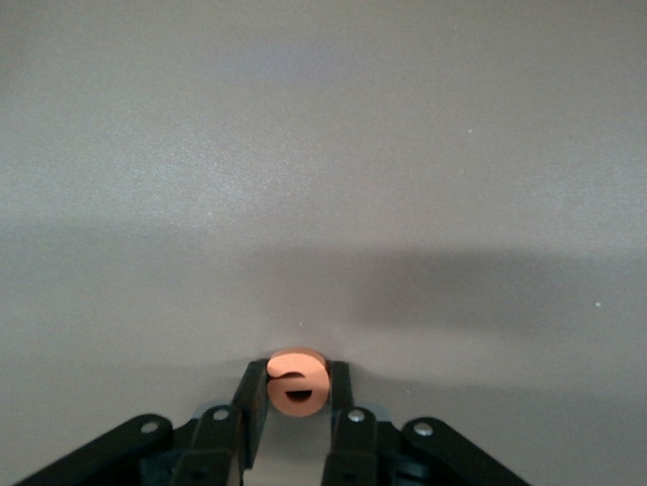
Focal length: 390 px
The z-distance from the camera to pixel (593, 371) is 6 inches.
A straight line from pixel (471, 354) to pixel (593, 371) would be 2 inches long.
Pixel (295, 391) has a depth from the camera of 6 inches.
